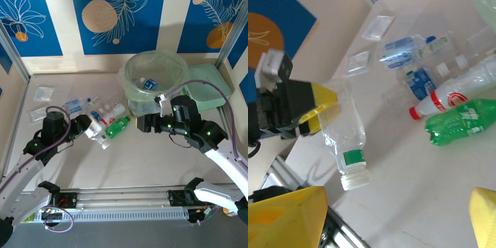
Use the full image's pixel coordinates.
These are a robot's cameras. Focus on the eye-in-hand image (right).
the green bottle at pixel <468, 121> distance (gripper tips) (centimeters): 28.2
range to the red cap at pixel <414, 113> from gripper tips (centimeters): 36.3
